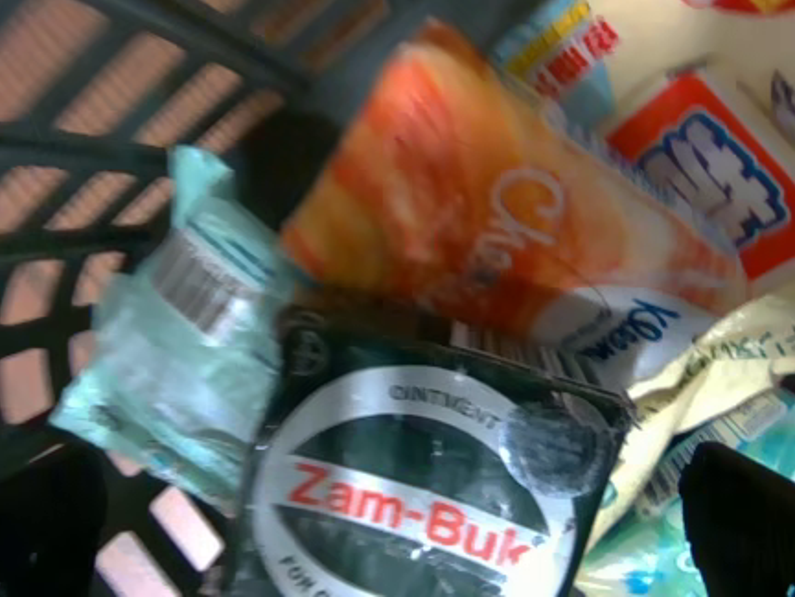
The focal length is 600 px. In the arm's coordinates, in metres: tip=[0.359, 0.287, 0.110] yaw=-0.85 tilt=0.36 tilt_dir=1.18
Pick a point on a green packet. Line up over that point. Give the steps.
Green packet: pixel (433, 457)
Where the gripper would land: (389, 455)
Error right in the image: about 0.007 m
Error up in the image: about 0.000 m
Image right, in the arm's axes = (cos(yaw), sin(yaw)) = (cos(-0.85), sin(-0.85)) = (0.660, -0.751)
Image up, in the arm's axes = (-sin(yaw), cos(yaw)) = (0.751, 0.660)
Move = error right * image right + error up * image up = 0.007 * (0.660, -0.751) + 0.000 * (0.751, 0.660) = (0.005, -0.005) m
New position = tip + move = (0.359, 0.287) + (0.005, -0.005) = (0.364, 0.282) m
Length of the move = sqrt(0.005^2 + (-0.005)^2) = 0.007 m
Lined up before moving (within 0.02 m)? 0.007 < 0.02, so yes
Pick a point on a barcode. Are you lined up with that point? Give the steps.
Barcode: pixel (205, 292)
Where the gripper would land: (389, 455)
Error right in the image: about -0.047 m
Error up in the image: about 0.022 m
Image right, in the arm's axes = (cos(yaw), sin(yaw)) = (cos(-0.85), sin(-0.85)) = (0.660, -0.751)
Image up, in the arm's axes = (-sin(yaw), cos(yaw)) = (0.751, 0.660)
Move = error right * image right + error up * image up = -0.047 * (0.660, -0.751) + 0.022 * (0.751, 0.660) = (-0.014, 0.050) m
New position = tip + move = (0.359, 0.287) + (-0.014, 0.050) = (0.345, 0.337) m
Length of the move = sqrt((-0.014)^2 + 0.050^2) = 0.052 m
Lined up (within 0.02 m)? 0.052 >= 0.02, so no
